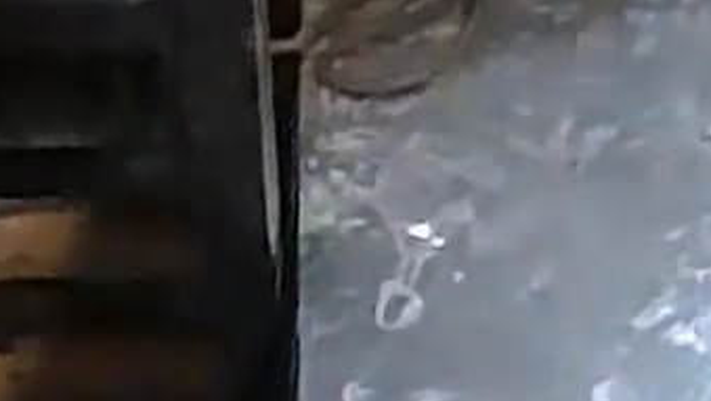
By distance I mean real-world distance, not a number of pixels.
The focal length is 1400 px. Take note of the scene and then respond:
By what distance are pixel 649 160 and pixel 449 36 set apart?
0.373ft

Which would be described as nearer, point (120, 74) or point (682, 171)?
point (120, 74)

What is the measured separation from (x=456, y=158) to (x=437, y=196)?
23mm

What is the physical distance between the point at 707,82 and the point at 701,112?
0.90 inches

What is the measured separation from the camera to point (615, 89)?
1.932 ft

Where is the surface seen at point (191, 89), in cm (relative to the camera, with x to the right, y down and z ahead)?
(-5.5, -3.7, 46.8)

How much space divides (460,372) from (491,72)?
172mm

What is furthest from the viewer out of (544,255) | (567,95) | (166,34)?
(567,95)

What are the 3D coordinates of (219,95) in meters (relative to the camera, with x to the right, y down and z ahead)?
(-0.045, -0.035, 0.466)

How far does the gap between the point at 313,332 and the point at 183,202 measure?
7.2 cm

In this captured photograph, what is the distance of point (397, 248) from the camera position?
20.35 inches

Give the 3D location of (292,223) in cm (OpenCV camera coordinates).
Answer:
(-2.5, 0.9, 55.6)

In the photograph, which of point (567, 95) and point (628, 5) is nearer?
point (567, 95)

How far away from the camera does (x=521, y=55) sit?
61.0 centimetres

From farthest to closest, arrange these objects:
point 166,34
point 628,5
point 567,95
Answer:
point 628,5 → point 567,95 → point 166,34

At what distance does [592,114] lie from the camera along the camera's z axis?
0.57 metres

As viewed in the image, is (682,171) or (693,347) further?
(682,171)

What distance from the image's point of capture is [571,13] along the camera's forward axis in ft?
2.08

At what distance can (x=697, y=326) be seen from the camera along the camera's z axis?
475 mm

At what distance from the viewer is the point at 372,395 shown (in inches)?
18.20

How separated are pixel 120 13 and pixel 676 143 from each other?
0.746 ft

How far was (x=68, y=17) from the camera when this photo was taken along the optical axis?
1.550 ft

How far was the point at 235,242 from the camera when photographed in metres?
0.52
